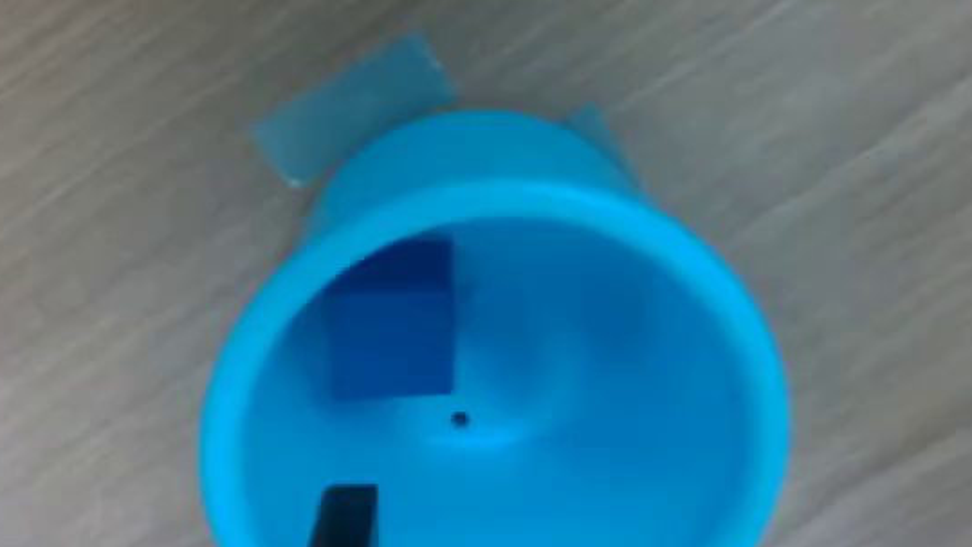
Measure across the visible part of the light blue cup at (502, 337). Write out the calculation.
True size ~ 8.9 cm
Opposite edges: (231, 337), (769, 337)
Size in pixels = 769 - 231 = 538 px
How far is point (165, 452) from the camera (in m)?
0.27
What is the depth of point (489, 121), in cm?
23.1
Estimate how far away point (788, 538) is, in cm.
28.5
